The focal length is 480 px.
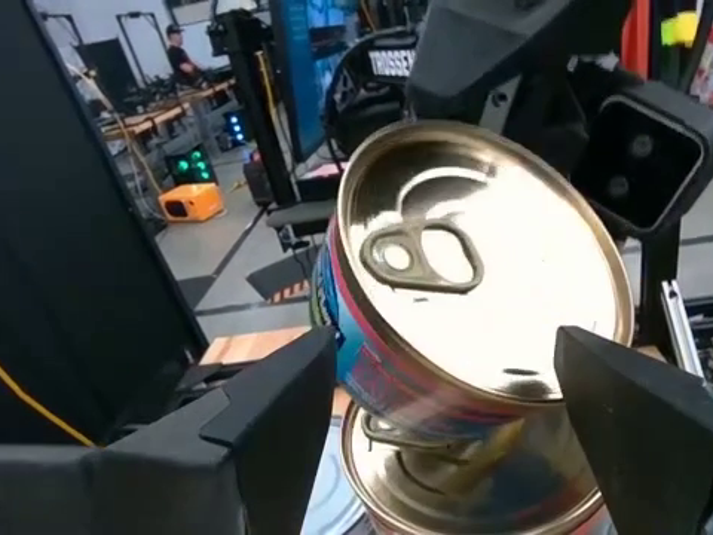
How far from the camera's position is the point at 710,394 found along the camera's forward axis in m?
0.067

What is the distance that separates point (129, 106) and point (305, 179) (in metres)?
4.656

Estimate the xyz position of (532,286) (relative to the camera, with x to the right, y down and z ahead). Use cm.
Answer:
(4.8, 0.5, 12.8)

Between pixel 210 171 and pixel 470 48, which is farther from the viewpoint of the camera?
pixel 210 171

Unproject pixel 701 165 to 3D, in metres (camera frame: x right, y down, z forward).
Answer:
(0.121, -0.036, 0.157)

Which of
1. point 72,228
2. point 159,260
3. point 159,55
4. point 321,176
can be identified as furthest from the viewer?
point 159,55

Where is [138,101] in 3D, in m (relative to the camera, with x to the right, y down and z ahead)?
(-2.173, -1.666, 5.068)

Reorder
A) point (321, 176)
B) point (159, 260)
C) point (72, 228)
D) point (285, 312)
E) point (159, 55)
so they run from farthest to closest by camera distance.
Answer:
1. point (159, 55)
2. point (285, 312)
3. point (159, 260)
4. point (72, 228)
5. point (321, 176)

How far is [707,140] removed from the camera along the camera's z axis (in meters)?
0.151

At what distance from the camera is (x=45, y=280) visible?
66.68 inches

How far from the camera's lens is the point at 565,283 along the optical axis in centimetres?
12.8

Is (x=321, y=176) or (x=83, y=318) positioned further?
(x=83, y=318)

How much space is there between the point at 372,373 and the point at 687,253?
270.0cm

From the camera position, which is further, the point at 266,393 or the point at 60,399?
the point at 60,399

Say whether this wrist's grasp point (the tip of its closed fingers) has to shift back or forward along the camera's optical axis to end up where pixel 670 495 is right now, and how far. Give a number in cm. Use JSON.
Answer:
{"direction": "back", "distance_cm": 4.3}

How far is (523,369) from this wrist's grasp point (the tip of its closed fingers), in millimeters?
21

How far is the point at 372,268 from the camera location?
119 millimetres

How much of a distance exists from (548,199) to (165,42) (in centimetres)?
576.6

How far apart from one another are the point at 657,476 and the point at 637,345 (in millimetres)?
708

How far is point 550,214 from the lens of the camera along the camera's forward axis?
0.138 metres

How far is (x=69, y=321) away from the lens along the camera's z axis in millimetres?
1767

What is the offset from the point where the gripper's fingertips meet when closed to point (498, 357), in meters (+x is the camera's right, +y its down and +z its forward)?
(0.014, 0.002, 0.006)

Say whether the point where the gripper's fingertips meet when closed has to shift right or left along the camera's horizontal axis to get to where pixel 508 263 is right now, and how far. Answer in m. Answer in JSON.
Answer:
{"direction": "right", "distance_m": 0.022}

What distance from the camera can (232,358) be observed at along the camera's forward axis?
904mm

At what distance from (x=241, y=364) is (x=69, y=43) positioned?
507.4cm

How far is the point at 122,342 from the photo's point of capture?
6.248ft

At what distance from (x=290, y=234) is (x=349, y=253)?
42.09 inches
